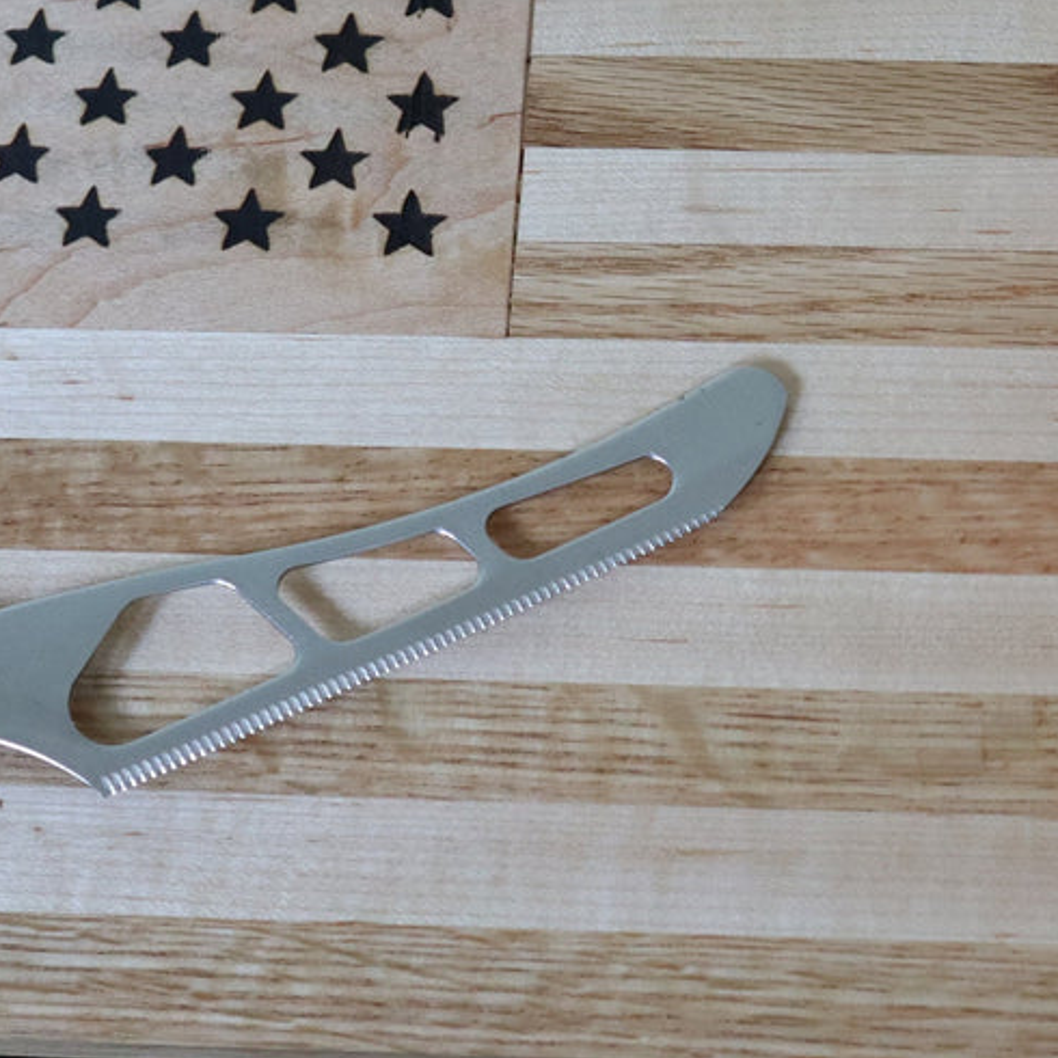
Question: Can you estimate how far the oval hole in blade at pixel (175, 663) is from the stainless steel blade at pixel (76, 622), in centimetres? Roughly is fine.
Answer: Close to 2 centimetres.

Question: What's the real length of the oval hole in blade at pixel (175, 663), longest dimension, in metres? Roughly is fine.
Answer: I make the oval hole in blade at pixel (175, 663) about 0.04 metres.

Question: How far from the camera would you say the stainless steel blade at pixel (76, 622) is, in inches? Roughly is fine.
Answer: The depth is 17 inches.

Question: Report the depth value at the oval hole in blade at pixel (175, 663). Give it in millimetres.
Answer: About 435 millimetres from the camera.

